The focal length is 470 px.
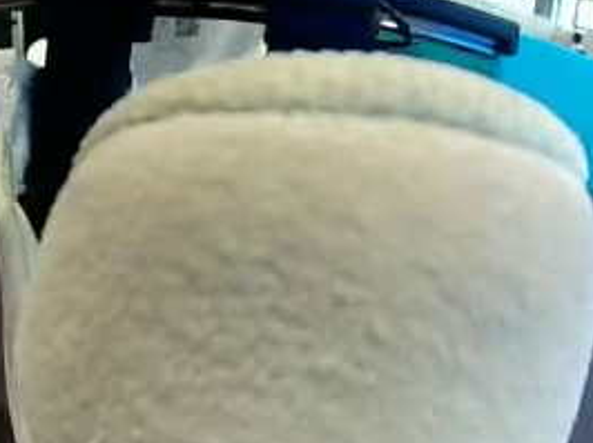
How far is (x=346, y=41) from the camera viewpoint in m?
0.092

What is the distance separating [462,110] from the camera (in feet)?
0.158

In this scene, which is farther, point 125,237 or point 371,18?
point 371,18

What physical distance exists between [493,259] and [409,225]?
1.0 cm

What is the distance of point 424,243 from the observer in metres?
0.045

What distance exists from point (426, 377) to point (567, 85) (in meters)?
0.426

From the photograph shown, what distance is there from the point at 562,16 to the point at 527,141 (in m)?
7.021

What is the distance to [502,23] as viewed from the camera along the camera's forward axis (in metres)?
0.096

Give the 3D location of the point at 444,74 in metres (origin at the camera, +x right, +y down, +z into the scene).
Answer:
(0.016, -0.017, 0.049)

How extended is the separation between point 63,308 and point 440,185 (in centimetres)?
4.3

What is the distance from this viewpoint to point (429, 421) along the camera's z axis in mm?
43

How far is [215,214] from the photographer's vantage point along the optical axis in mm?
45

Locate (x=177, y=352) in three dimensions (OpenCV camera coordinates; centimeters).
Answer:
(-1.2, 1.3, 4.4)

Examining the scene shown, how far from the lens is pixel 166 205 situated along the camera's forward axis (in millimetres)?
46

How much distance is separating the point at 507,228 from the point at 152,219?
36 mm

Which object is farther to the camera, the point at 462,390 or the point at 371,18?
the point at 371,18

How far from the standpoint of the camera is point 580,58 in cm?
35.7

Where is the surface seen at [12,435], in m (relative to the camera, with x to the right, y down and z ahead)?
(-0.096, 0.069, 0.125)

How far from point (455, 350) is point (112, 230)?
0.124 feet

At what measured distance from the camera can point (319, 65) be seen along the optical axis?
0.049 metres
